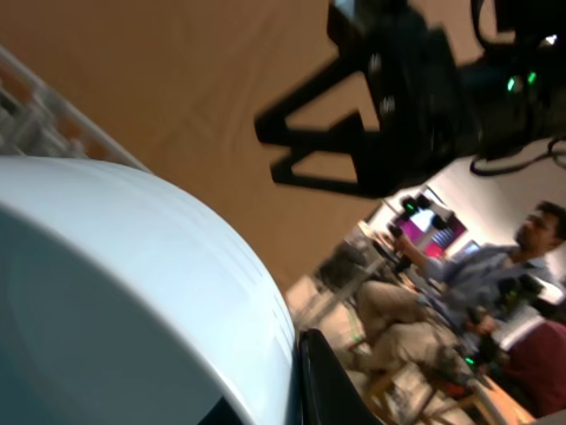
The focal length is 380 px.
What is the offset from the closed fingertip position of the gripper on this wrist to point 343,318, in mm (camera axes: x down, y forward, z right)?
(802, 2923, 479)

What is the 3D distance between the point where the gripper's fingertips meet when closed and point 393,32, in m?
0.147

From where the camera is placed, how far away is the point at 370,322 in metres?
2.053

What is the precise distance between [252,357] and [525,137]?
215mm

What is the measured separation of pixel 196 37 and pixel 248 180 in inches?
10.45

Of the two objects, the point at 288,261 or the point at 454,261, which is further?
the point at 454,261

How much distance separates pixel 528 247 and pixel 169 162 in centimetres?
179.0

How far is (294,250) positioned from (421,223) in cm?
226.4

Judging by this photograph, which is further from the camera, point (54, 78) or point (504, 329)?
point (504, 329)

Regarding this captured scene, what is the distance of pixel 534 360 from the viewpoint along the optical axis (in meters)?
2.301

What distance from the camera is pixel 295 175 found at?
270 millimetres

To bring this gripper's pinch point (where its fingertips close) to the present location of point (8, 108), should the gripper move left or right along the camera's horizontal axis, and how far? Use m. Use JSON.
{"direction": "left", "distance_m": 0.325}

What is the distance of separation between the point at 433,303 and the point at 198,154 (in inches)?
65.11

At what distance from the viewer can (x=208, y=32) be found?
0.646 metres

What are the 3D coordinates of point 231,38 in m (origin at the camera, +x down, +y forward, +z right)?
(-0.295, 0.651, -0.087)

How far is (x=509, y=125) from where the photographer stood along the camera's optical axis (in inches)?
8.13

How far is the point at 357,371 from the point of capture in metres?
2.180

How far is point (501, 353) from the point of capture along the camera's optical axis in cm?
162.6

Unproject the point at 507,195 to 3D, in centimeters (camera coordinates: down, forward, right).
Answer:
(-17.5, 384.0, 230.3)

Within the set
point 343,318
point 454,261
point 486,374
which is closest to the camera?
point 486,374

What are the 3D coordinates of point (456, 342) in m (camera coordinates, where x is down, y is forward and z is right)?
(0.593, 1.707, 0.790)

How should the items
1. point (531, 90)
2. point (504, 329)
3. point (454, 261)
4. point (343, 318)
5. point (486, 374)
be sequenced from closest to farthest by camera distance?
1. point (531, 90)
2. point (504, 329)
3. point (486, 374)
4. point (454, 261)
5. point (343, 318)

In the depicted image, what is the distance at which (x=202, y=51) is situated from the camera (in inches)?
25.84

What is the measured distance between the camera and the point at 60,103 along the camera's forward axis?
46.9 cm

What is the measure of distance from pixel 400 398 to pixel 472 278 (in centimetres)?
75.9

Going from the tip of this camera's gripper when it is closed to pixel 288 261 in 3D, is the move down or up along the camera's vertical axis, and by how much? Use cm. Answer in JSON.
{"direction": "down", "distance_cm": 7.2}
